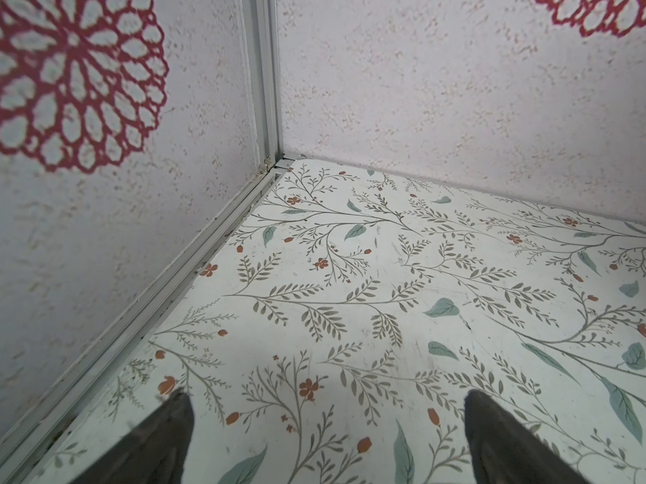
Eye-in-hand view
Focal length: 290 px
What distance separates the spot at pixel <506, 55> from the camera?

13.1 inches

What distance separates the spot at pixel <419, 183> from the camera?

15.7 inches

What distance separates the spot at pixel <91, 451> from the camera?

6.7 inches

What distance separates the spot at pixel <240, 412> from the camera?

7.4 inches

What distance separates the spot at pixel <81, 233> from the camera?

9.5 inches

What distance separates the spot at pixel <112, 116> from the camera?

9.7 inches

